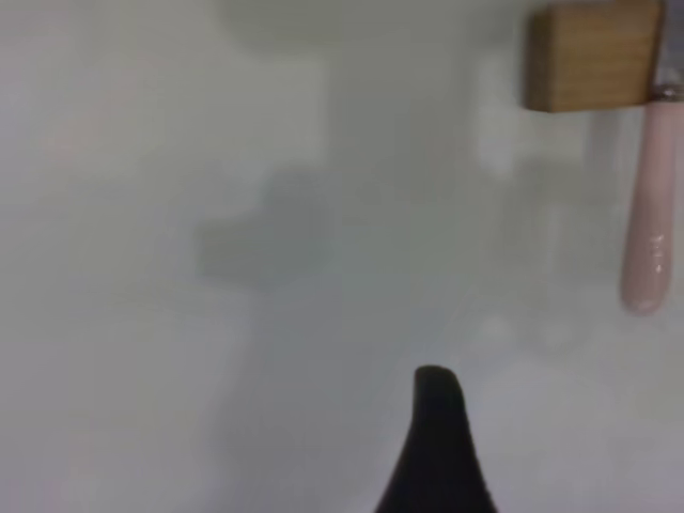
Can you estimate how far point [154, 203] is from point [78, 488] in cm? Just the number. 11.5
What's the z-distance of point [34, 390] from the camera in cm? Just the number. 24.2
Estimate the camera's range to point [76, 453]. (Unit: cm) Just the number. 24.7
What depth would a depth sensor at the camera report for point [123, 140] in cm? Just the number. 22.2
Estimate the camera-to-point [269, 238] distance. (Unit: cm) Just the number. 22.9
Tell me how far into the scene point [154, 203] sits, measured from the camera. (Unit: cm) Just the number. 22.7
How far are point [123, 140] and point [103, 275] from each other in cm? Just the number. 4.8
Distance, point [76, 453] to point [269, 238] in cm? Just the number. 11.1
